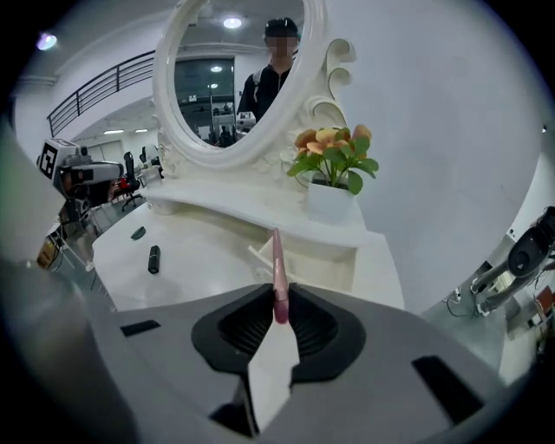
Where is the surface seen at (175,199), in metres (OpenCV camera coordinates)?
(-0.286, -0.060, 0.299)

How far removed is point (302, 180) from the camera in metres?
0.28

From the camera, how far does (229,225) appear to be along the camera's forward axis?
1.145 feet

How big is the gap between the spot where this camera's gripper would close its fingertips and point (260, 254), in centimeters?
8.1

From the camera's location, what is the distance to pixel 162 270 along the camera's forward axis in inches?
8.62

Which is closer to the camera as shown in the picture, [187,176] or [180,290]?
[180,290]

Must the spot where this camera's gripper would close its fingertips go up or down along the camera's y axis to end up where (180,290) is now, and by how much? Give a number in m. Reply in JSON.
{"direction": "down", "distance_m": 0.077}

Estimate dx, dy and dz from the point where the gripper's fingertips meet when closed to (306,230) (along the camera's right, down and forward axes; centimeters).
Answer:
(4.8, -3.8, 9.8)

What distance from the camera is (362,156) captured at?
0.15m

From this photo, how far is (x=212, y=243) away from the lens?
29.3 centimetres

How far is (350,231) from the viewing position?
19.6cm

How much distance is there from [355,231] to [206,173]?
0.42 metres

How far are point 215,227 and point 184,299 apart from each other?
0.20 meters

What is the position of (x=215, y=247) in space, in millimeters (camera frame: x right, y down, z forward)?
(-152, 62, 283)

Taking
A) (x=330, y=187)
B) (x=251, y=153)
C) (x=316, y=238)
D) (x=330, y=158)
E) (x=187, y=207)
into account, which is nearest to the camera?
(x=330, y=158)

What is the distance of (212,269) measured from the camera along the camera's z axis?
0.24 metres

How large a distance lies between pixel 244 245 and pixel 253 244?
2.2cm

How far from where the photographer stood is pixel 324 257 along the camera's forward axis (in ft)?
0.68

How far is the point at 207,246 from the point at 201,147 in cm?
28.5

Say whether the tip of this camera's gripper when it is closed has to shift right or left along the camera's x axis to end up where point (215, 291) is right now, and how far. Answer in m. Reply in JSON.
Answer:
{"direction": "left", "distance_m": 0.108}

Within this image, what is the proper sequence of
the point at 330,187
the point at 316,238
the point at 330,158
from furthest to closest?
the point at 316,238
the point at 330,187
the point at 330,158

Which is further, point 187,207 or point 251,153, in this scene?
point 187,207

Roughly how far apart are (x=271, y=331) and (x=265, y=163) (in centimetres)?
32.4

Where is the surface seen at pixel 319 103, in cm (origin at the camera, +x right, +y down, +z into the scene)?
(6.8, -20.6, 18.0)

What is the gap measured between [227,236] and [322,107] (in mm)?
343

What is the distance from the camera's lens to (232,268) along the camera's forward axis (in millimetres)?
242
